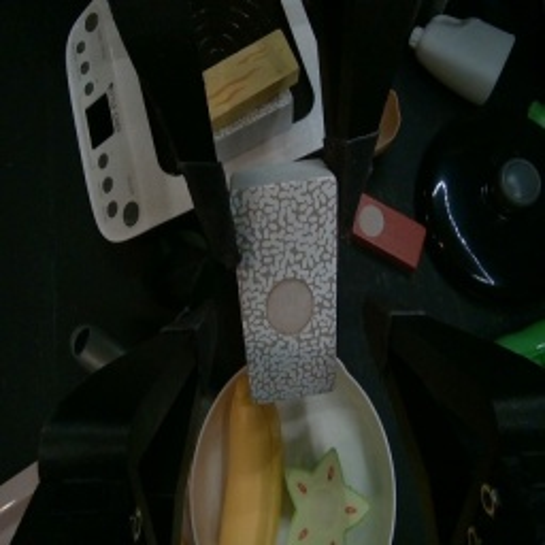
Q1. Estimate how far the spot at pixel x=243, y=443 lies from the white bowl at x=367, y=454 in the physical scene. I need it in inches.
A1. The distance from the white bowl at x=367, y=454 to the spot at pixel x=243, y=443 is 3.0 in.

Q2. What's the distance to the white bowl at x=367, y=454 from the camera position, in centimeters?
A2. Along the camera's viewing axis, the white bowl at x=367, y=454 is 20.4 cm out.

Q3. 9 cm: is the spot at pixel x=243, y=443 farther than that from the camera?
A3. Yes.

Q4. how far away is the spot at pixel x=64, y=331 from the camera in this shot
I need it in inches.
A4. From the viewpoint of this photo, the spot at pixel x=64, y=331 is 9.2 in away.

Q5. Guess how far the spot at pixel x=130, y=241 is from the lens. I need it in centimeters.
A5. The spot at pixel x=130, y=241 sits 24.6 cm from the camera.

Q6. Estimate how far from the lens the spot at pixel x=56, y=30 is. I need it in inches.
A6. The spot at pixel x=56, y=30 sits 11.7 in from the camera.

